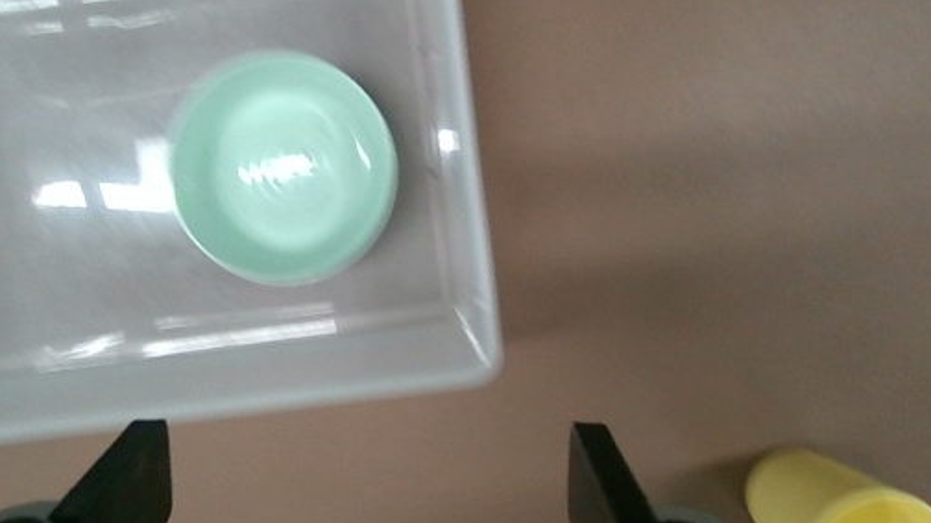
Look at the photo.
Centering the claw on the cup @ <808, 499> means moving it 21.5 cm to the right and 11.2 cm down.
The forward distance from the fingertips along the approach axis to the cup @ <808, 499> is 19.6 cm.
